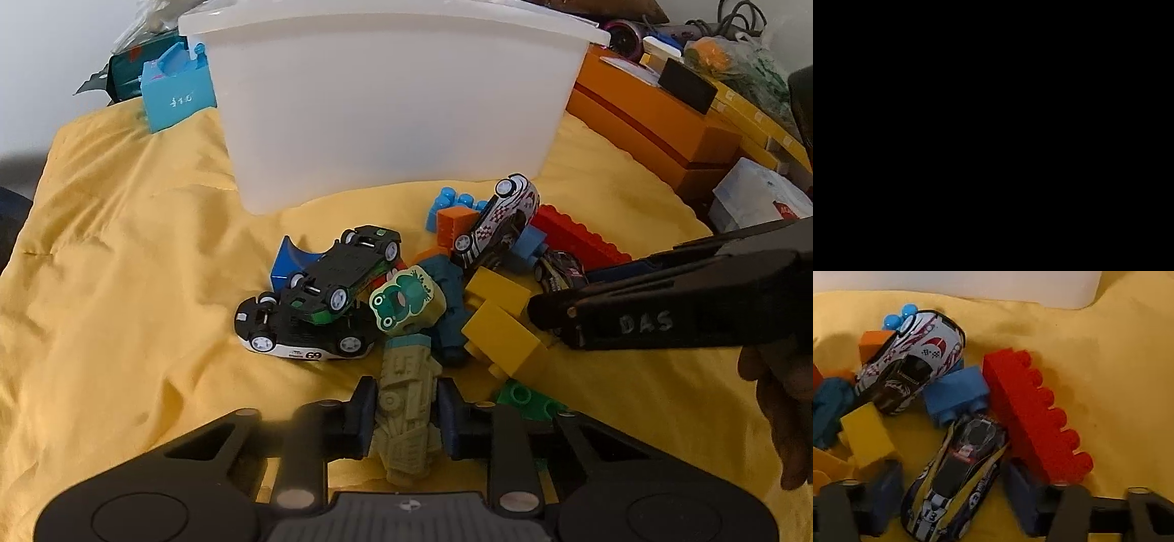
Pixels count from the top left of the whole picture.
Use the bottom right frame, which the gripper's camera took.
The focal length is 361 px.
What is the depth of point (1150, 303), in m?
0.21
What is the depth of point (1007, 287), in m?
0.21
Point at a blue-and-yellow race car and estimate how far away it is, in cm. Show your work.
Location: (956, 479)
Edge pixels: (930, 462), (984, 498)
Apparent span = sqrt((984 - 930)^2 + (498 - 462)^2) = 65 px
Real span: about 2.7 cm
Distance = focal length * real span / apparent span = 361 * 2.7 / 65 = 15.0 cm
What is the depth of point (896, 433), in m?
0.18
